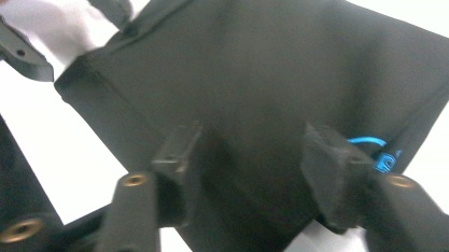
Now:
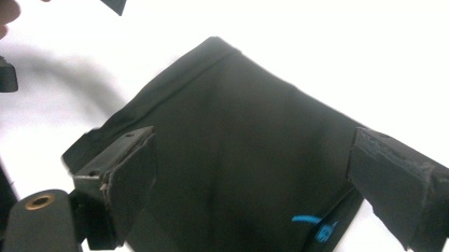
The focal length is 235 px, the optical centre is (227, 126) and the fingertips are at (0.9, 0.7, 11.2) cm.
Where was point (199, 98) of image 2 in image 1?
[215, 11]
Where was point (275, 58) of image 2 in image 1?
out of view
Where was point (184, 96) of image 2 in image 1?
[197, 8]
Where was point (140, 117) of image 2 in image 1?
[146, 31]
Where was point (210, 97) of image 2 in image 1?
[228, 10]
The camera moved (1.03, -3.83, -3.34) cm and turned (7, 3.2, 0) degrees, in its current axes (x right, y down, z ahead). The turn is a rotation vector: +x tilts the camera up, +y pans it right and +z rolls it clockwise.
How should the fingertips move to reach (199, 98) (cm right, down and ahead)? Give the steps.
Same point in image 1: (215, 11)
Lens distortion: small
Without the rotation = (215, 11) rotated by (-7, -3.2, 0) degrees = (203, 44)
Shift in y = 44 - 98 = -54 px
Pixels from centre = 44 - 126 = -82 px
Depth = (focal length × move down - pixels from centre × move ahead) / shift = (235 × (-3.83) - (-82) × (-3.34)) / (-54) = (-900.05 - 273.88) / (-54) = -1173.93 / (-54) = 21.7 cm
Right of the camera = (x - centre x) × depth / focal length = (199 - 227) × 21.7 / 235 = -2.6 cm
Down from the camera = (y - centre y) × depth / focal length = (98 - 126) × 21.7 / 235 = -2.6 cm
Offset = (right, down, depth) - fingertips = (-2.6, -2.6, 21.7) - (0.9, 0.7, 11.2) = (-3.5, -3.3, 10.5) cm
Is that point where the fingertips would close? no
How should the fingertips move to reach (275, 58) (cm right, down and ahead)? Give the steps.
Same point in image 1: out of view, so can't triangulate
Depth ≈ 25.9 cm
Right of the camera = (x - centre x) × depth / focal length = (275 - 227) × 25.9 / 235 = 5.3 cm
Down from the camera = (y - centre y) × depth / focal length = (58 - 126) × 25.9 / 235 = -7.5 cm
Offset = (right, down, depth) - fingertips = (5.3, -7.5, 25.9) - (0.9, 0.7, 11.2) = (4.4, -8.2, 14.7) cm
Is that point where the fingertips would close? no
